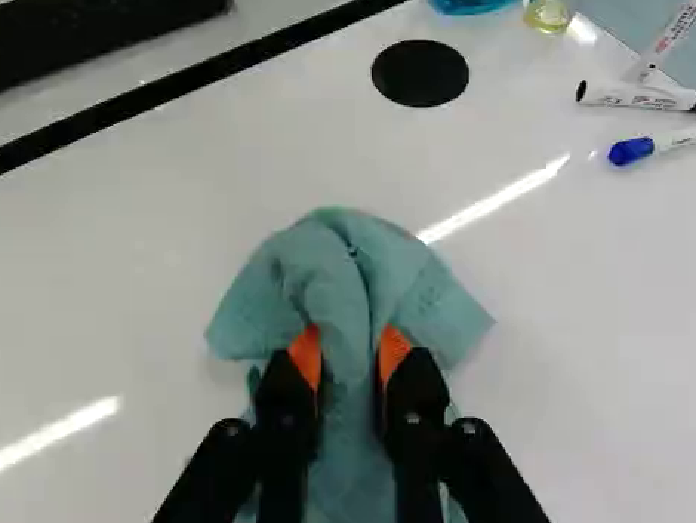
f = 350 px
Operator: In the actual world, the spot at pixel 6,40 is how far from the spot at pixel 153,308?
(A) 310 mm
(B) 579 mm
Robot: A
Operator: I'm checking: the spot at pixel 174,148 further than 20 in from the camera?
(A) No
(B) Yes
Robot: A
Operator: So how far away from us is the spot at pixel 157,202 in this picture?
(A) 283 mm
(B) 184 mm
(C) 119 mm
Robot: A
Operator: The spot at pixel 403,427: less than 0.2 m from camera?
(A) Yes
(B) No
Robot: A
